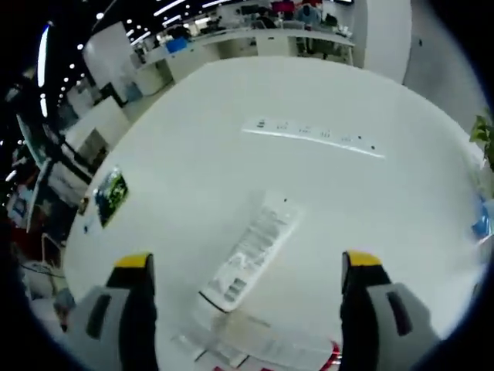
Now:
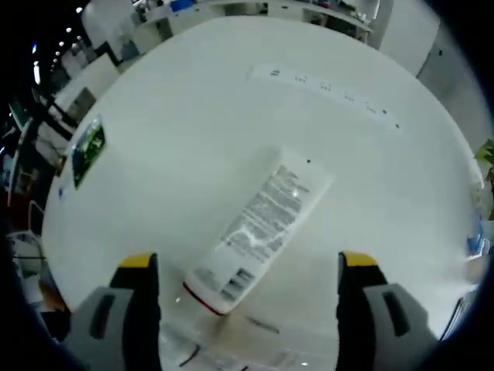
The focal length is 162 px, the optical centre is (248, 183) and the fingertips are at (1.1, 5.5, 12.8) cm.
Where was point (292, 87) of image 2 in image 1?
[275, 137]
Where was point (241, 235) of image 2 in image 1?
[237, 256]
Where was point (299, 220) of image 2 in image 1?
[278, 244]
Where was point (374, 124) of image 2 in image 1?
[348, 153]
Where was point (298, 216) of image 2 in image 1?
[275, 242]
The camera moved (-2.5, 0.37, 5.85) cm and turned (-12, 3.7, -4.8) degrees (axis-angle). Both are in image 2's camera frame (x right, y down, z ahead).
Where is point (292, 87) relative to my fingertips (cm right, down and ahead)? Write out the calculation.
Same point in image 1: (275, 137)
Lens distortion: too large to triangulate
Depth by eye: about 20.0 cm
Right of the camera: about 6.5 cm
Down from the camera: about -14.0 cm
From the fingertips = (right, down, depth) - fingertips = (6.5, -14.0, 20.0) - (1.1, 5.5, 12.8) = (5.4, -19.5, 7.2) cm
Between the fingers? no
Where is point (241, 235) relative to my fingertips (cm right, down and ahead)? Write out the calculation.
Same point in image 1: (237, 256)
Lens distortion: too large to triangulate
Depth by eye: about 13.0 cm
Right of the camera = (x - centre x) * depth / focal length = (241 - 248) * 13.0 / 162 = -0.6 cm
Down from the camera = (y - centre y) * depth / focal length = (235 - 183) * 13.0 / 162 = 4.2 cm
From the fingertips = (right, down, depth) - fingertips = (-0.6, 4.2, 13.0) - (1.1, 5.5, 12.8) = (-1.7, -1.3, 0.2) cm
Between the fingers? maybe
